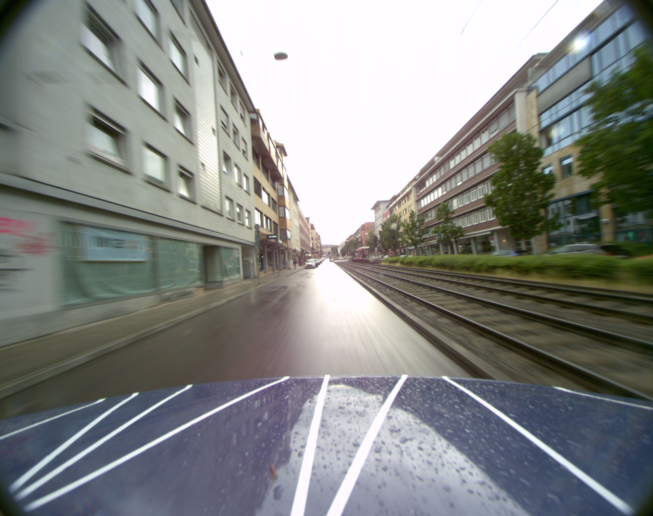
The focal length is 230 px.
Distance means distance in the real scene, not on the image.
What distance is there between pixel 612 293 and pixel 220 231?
1572cm

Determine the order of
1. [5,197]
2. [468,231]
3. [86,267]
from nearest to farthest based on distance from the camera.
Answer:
1. [5,197]
2. [86,267]
3. [468,231]

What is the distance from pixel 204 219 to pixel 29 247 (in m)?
6.85

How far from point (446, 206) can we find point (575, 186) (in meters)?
12.9

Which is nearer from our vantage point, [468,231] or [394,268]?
[394,268]

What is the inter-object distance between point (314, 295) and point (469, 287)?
662 cm

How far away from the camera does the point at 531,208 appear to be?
1832 centimetres

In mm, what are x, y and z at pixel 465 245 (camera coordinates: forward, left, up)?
(35294, -21141, 2349)

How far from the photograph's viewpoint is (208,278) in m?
13.2

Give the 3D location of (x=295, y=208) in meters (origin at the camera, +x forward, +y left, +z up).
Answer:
(47.47, 6.66, 10.69)

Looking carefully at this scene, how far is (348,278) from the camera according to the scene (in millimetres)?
16764

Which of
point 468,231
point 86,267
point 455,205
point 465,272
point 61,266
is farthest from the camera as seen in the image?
point 455,205

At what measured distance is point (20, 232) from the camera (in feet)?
15.1

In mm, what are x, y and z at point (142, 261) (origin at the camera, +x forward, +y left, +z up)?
(7631, 6154, -35)

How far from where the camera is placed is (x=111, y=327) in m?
5.81

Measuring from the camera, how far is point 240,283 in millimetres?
15638

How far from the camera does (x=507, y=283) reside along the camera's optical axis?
11196 millimetres

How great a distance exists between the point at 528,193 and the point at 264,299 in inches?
1052

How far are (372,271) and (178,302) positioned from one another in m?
16.4

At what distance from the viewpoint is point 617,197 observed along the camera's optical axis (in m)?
12.0

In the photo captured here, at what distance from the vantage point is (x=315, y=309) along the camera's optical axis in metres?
7.72

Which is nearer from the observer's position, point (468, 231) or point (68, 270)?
point (68, 270)

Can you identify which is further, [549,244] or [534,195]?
[549,244]
